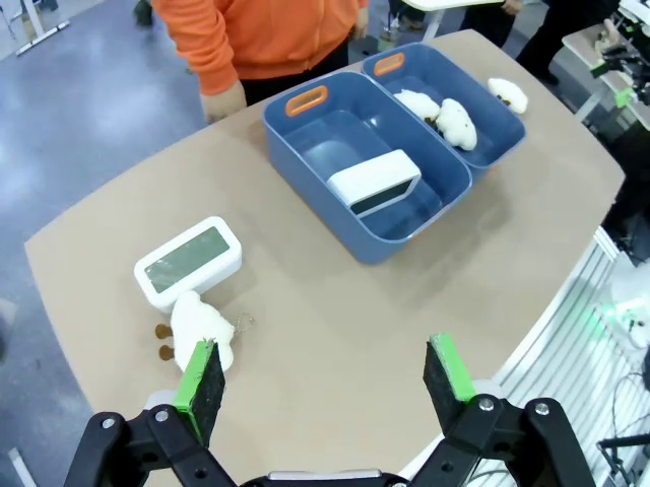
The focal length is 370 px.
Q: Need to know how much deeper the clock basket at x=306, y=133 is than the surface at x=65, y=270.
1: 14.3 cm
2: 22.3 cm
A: 1
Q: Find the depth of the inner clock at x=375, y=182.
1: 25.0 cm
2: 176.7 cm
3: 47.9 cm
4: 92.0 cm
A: 3
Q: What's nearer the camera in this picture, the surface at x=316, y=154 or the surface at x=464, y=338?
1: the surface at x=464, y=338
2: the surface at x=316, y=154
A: 1
